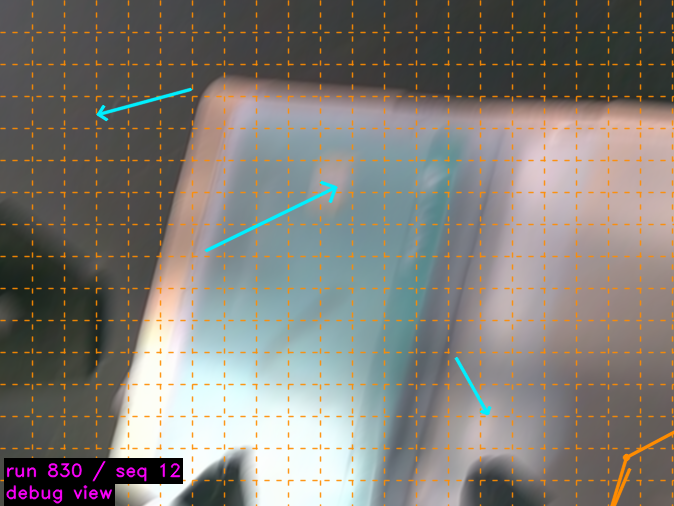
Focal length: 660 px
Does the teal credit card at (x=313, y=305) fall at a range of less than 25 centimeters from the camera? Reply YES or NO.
YES
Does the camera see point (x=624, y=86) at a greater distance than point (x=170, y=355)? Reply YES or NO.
NO
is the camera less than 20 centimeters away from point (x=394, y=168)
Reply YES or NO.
YES
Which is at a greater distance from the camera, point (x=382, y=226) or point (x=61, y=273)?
point (x=382, y=226)
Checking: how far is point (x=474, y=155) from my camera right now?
11.6 centimeters
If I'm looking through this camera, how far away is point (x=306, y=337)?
13.0 centimeters
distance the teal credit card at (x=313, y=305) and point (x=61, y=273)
4.9 centimeters
